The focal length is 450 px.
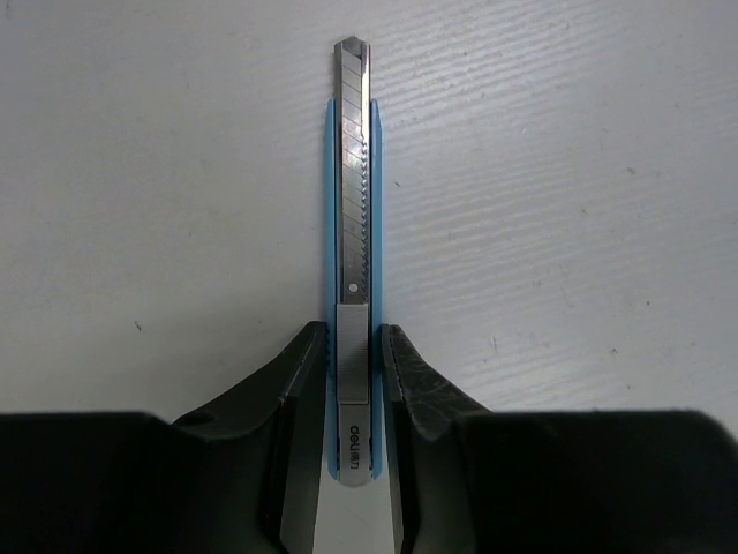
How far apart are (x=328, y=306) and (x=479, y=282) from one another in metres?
0.052

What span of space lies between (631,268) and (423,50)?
0.337 feet

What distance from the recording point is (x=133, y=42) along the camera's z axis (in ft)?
0.446

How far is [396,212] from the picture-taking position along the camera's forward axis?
149mm

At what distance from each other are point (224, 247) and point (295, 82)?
57 mm

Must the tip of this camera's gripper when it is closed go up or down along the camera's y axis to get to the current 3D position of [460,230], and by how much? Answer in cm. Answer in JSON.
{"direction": "up", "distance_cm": 3.4}

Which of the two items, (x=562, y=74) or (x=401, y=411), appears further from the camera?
(x=562, y=74)

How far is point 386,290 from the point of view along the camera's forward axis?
0.152 meters

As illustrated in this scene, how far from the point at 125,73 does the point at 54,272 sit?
66 millimetres

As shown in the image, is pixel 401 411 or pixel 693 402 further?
pixel 693 402

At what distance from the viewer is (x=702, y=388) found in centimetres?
16.6

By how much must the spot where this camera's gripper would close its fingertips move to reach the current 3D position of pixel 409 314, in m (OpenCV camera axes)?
(0.019, -0.006, 0.004)

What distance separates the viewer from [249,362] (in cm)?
15.1

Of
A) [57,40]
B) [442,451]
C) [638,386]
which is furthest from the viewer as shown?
[638,386]

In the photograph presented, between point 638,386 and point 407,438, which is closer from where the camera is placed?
point 407,438

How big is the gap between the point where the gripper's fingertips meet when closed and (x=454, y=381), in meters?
0.040

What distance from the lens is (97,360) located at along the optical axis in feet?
0.483

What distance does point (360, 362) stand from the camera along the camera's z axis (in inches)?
5.87

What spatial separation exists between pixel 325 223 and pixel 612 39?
4.42 inches

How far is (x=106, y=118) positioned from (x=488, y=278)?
5.21 inches

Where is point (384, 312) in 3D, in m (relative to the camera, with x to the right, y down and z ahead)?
(0.004, 0.010, 0.153)

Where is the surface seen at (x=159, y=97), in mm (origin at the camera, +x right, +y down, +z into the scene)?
(-66, -58, 139)

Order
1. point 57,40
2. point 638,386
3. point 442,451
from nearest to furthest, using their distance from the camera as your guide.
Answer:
point 442,451, point 57,40, point 638,386

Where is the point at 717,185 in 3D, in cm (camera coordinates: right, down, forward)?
(12.1, -3.4, 15.6)

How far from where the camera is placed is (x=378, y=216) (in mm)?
148

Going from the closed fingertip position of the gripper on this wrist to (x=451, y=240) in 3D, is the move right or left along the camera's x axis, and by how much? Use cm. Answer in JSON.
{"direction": "right", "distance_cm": 3.2}

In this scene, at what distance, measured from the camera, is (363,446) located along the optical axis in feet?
0.500
